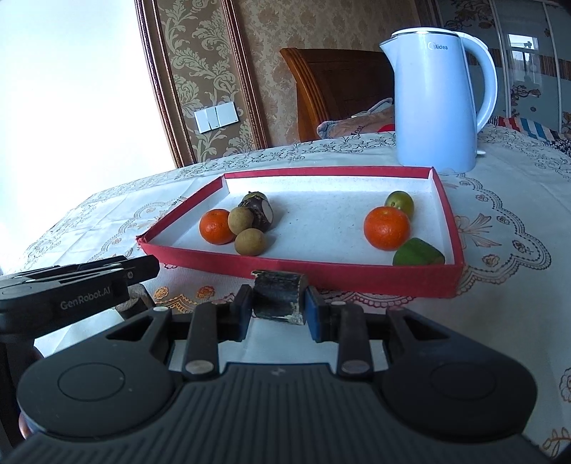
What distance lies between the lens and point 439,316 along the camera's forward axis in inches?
6.15

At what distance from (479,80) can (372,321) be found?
12.251ft

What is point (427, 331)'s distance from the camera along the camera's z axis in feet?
0.231

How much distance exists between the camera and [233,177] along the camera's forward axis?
0.413 m

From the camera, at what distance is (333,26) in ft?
4.089

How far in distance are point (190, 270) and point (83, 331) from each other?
0.462 feet

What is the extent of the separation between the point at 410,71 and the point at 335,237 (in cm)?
29.0

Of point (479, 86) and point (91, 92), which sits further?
point (479, 86)

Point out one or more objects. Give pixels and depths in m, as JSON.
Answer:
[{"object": "white kettle", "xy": [435, 100], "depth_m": 0.315}, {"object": "red tray", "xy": [357, 282], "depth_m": 0.189}, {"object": "mandarin", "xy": [216, 227], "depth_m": 0.286}, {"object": "green wedge", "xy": [418, 253], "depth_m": 0.175}, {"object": "green fruit", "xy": [255, 199], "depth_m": 0.290}]

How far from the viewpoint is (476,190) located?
284mm

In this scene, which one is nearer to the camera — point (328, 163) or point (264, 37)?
point (328, 163)

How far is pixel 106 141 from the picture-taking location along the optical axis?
81.1cm

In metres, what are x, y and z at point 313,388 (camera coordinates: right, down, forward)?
(0.008, 0.035, 0.049)

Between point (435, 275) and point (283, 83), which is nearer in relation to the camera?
point (435, 275)

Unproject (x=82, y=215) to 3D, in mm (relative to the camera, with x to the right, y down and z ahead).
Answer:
(-514, -26, 566)

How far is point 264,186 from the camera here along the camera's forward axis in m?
0.401

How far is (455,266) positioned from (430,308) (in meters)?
0.038

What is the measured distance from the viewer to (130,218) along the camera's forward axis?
448 millimetres
